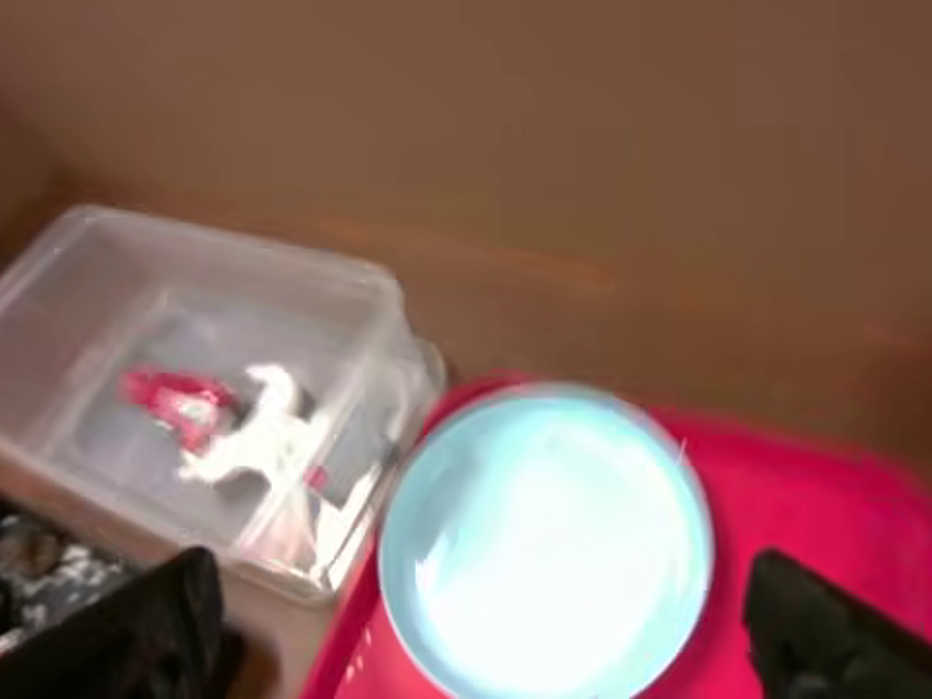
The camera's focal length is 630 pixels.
Prompt: how much distance between gripper fingers and the red tray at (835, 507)
Response: 32.1 cm.

Prompt: Based on this wrist cam shot, is the plate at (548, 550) left of where the TCP is now?
Response: No.

Prompt: How far ahead of the fingertips is the plate, measured along the gripper's pointing direction?
Response: 21.2 cm.

